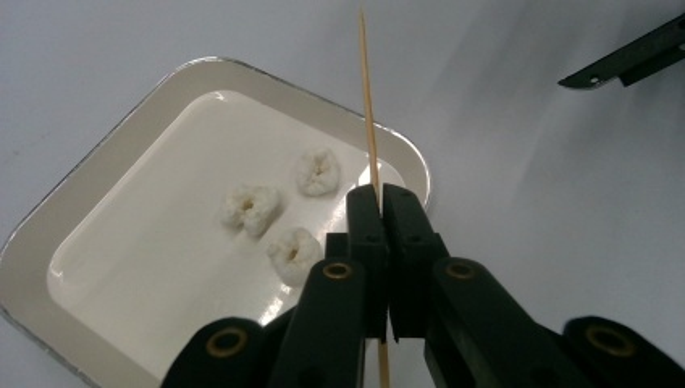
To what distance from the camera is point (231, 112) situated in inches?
7.65

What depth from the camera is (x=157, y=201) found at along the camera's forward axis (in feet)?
0.570

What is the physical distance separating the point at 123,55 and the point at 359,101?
151 mm

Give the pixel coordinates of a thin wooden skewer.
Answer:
(367, 105)

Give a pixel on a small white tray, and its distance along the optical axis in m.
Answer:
(201, 67), 0.190 m

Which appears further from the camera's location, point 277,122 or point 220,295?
point 277,122

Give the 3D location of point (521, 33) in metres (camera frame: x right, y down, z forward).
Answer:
(0.111, -0.101, 0.218)

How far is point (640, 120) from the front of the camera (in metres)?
0.189

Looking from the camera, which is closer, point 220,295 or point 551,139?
point 220,295

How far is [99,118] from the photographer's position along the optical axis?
19.7 cm

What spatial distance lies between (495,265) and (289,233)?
0.094 m

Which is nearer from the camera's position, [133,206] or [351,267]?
[351,267]

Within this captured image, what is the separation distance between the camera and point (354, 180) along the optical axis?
17.6 centimetres

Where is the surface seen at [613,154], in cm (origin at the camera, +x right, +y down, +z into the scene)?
(14.0, -2.1, 18.1)

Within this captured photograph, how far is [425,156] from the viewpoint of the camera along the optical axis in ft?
0.603

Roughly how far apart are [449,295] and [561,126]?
170 millimetres

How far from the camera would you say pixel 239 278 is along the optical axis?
15.7 cm

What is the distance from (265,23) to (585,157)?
204 millimetres

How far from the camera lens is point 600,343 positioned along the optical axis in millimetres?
55
